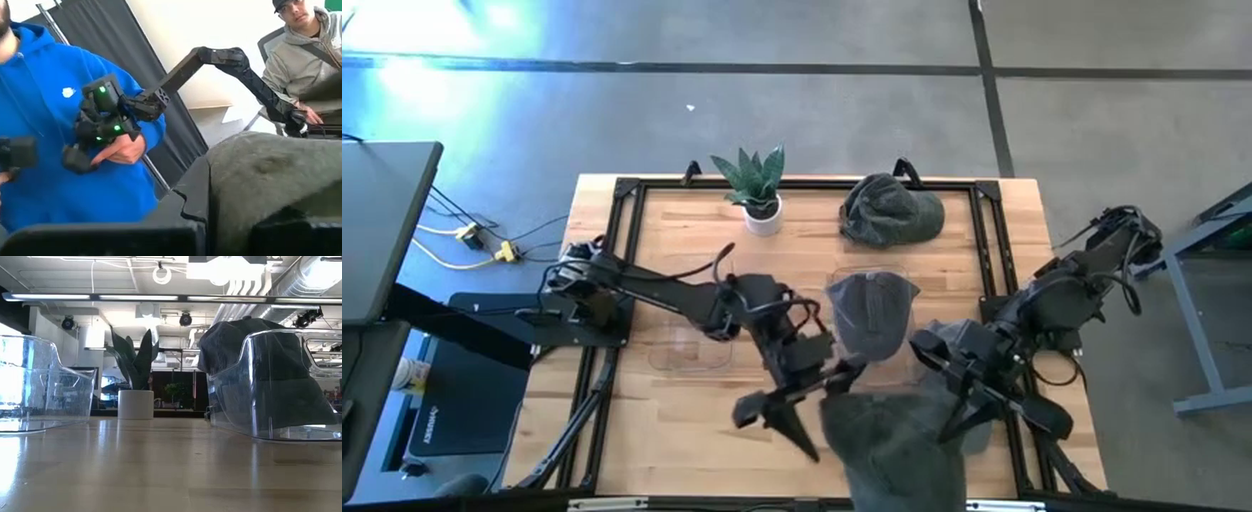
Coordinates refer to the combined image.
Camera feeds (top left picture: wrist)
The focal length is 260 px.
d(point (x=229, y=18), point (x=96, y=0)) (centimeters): 145.6
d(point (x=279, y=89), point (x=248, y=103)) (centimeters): 195.9
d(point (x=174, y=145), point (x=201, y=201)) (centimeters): 239.7
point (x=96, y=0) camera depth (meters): 1.948
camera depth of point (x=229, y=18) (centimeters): 274.8
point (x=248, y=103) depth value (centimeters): 340.3
